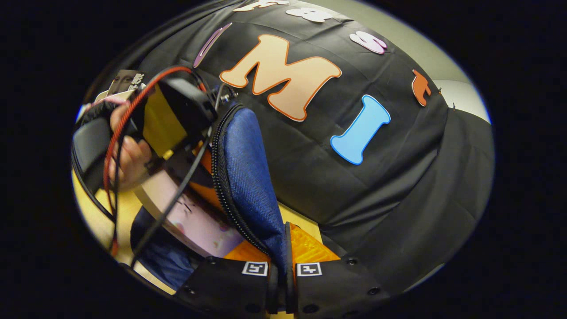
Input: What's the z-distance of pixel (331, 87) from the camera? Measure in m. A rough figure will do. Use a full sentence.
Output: The distance between the lens and pixel (331, 87) is 0.43 m.
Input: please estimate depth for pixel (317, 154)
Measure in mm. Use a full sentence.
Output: Pixel (317, 154) is at a depth of 515 mm.
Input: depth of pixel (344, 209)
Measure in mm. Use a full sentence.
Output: From the viewpoint of this photo, pixel (344, 209) is 584 mm away.
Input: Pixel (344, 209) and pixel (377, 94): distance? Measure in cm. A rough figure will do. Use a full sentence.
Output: Going straight from pixel (344, 209) to pixel (377, 94) covers 59 cm.
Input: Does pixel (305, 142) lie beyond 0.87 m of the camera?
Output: no
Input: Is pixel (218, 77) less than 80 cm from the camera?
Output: yes
